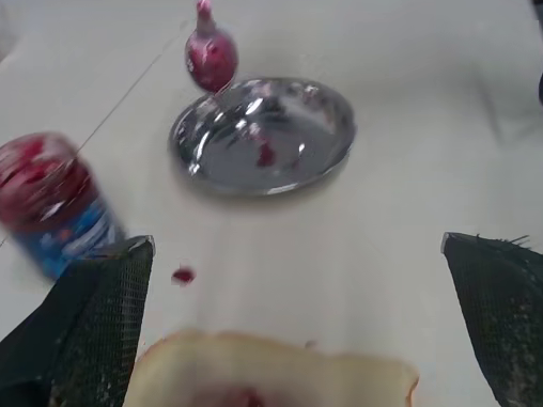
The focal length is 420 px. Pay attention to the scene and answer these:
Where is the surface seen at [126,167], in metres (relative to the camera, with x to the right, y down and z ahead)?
(-0.117, -0.029, 0.341)

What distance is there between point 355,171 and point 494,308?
0.758ft

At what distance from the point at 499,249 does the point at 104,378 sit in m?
0.076

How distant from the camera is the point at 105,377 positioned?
0.233 ft

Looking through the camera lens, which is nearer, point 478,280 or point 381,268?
point 478,280

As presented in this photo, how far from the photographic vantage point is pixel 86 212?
0.774 ft

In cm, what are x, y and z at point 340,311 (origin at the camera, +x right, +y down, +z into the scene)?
(3.7, 5.9, 22.9)

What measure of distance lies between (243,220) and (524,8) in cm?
40.9

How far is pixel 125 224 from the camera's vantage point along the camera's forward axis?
0.964 feet

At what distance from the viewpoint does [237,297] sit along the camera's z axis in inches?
9.53

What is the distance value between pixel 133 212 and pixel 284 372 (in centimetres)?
16.6

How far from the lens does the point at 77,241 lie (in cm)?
24.0

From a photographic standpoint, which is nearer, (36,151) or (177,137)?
(36,151)

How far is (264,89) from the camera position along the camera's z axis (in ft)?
1.163

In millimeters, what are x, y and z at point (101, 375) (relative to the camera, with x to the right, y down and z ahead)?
(-29, 29, 69)

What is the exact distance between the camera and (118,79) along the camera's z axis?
17.73 inches

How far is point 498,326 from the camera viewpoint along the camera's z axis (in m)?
0.080

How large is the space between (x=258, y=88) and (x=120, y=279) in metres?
0.298

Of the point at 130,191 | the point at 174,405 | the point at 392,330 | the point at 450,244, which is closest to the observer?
the point at 450,244

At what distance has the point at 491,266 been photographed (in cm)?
8.2

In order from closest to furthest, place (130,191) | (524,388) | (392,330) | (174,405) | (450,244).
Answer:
(524,388)
(450,244)
(174,405)
(392,330)
(130,191)

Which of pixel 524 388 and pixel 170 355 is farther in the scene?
pixel 170 355

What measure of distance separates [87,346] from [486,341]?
0.246ft
